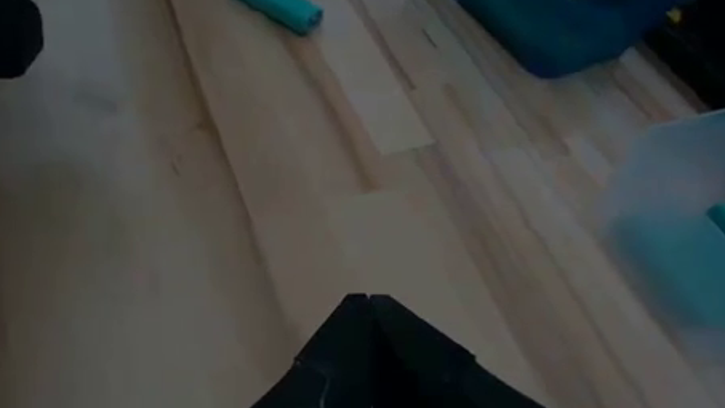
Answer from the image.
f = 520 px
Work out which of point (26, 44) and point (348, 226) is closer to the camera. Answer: Of point (348, 226) and point (26, 44), the one nearer the lens is point (26, 44).
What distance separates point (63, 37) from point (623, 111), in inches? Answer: Measured point to point, point (63, 37) and point (623, 111) are 15.9 inches apart.
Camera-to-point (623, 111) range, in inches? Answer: Point (623, 111) sits 16.2 inches from the camera.
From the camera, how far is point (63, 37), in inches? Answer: Judging by eye, point (63, 37) is 12.9 inches from the camera.
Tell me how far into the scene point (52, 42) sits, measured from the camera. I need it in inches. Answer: Point (52, 42) lies at roughly 12.7 inches from the camera.
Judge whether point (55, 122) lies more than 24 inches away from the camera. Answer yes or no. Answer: No
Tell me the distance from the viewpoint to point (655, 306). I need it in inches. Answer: From where the picture was taken, point (655, 306) is about 12.1 inches away.
